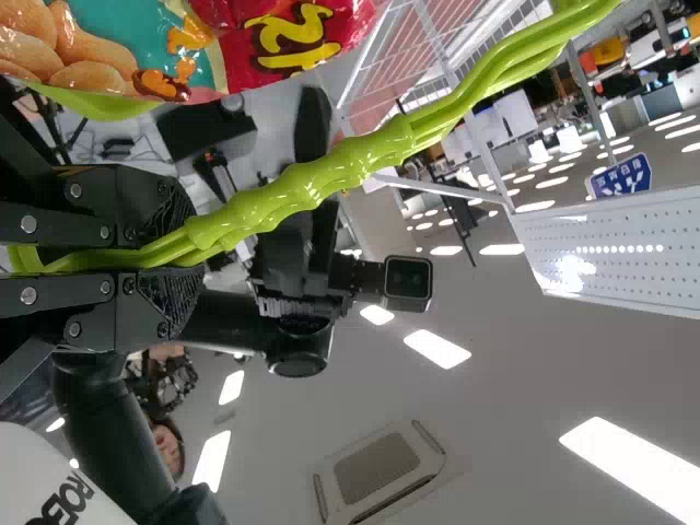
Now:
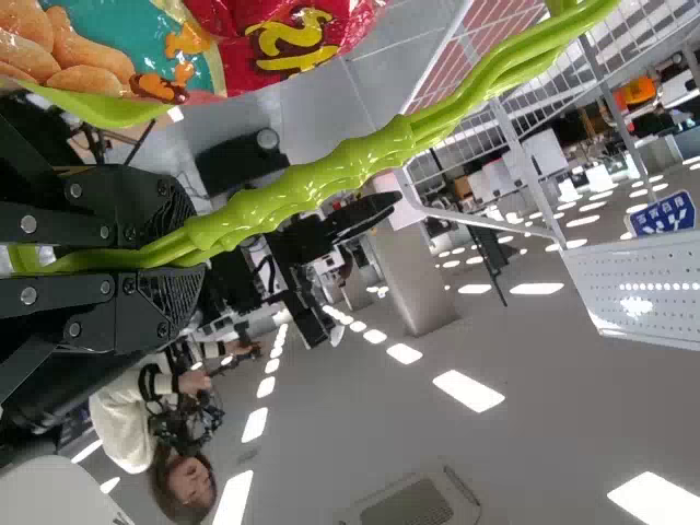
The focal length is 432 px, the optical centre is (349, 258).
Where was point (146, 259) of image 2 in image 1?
on the gripper
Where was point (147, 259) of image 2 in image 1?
on the gripper
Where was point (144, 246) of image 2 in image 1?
on the gripper
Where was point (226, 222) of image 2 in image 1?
moved
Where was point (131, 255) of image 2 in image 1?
on the gripper
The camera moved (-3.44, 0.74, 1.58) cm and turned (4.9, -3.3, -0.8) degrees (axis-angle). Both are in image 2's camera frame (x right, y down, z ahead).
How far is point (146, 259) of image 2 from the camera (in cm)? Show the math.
Match in image 1: it moves with the camera, so can't triangulate
Depth by eye ≈ 16.3 cm
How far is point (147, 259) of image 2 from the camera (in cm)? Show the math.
Match in image 1: it moves with the camera, so can't triangulate
Depth by eye ≈ 16.4 cm
